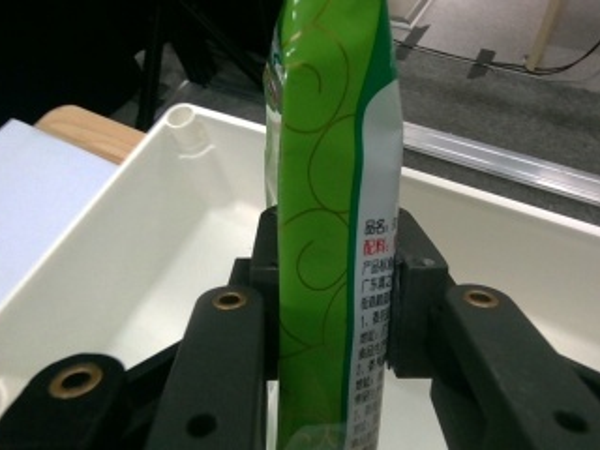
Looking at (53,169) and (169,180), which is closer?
(169,180)

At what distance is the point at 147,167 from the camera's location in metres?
0.234

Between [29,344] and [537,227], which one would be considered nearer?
[537,227]

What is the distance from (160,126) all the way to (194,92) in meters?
1.325

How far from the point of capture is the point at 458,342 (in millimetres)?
67

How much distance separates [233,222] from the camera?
0.956 feet

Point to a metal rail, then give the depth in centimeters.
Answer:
(559, 177), 100.8 centimeters

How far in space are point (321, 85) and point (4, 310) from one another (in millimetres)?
198

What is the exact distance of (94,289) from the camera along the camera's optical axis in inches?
9.10

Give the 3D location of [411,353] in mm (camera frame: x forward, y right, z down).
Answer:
(82, 23, 26)

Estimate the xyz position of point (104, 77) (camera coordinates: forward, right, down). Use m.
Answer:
(1.222, -0.584, -0.440)

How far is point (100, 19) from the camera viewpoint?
1.159 m

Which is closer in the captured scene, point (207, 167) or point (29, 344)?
point (29, 344)

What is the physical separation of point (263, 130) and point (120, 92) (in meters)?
1.254

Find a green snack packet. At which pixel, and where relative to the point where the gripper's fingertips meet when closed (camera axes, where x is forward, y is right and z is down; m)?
[334, 169], offset (-0.043, -0.005, -0.016)

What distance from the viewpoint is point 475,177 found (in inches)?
42.25

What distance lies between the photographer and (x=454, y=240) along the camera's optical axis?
0.207m

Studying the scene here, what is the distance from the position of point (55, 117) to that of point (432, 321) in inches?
18.25

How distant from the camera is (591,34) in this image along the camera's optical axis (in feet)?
4.229
